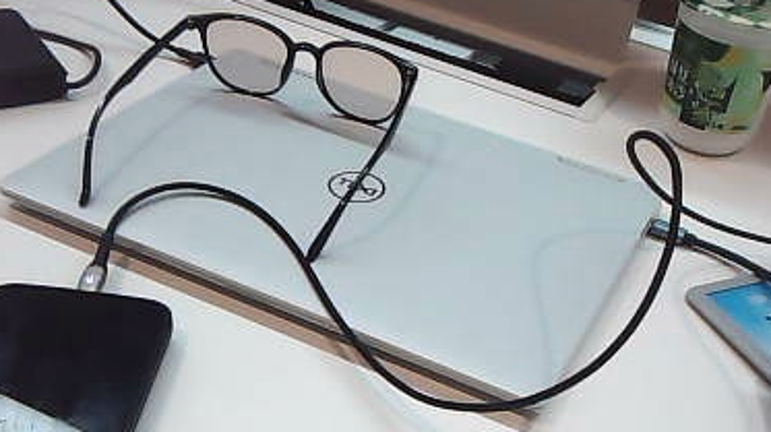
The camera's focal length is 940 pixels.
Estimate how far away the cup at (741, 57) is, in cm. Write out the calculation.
Real size ≈ 9.3 cm
Endpoints: (732, 152), (747, 4)
Size in the image = sqrt((747 - 732)^2 + (152 - 4)^2) = 149 px
Distance from the camera = focal length * real size / size in the image = 940 * 9.3 / 149 = 58.7 cm
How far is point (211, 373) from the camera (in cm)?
40.6
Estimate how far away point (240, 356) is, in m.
0.417
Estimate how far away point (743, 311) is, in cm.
48.4
